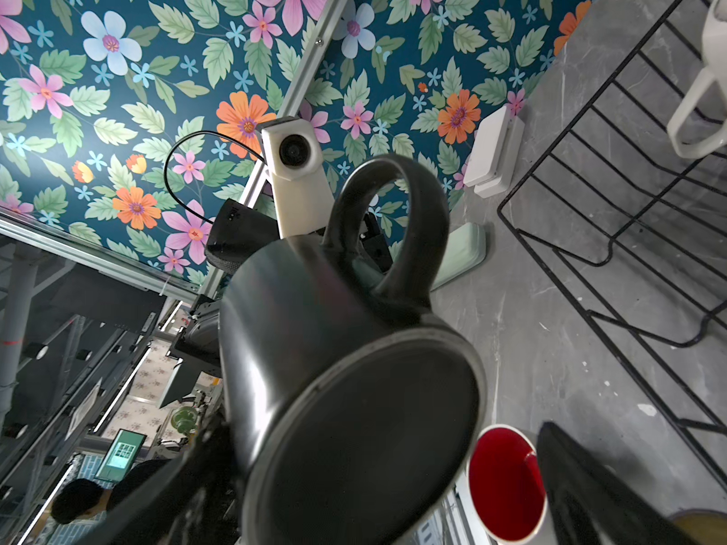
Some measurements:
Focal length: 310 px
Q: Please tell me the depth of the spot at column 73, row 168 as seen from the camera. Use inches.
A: Close to 25.0in.
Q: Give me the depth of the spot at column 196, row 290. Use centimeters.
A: 77.8cm or so.
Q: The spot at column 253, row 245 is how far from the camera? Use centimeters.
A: Approximately 28.8cm.
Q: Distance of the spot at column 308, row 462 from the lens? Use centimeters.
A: Somewhere near 8.2cm.
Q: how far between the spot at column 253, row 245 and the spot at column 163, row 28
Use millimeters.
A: The distance is about 517mm.
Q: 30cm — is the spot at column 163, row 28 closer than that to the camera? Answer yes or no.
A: No.
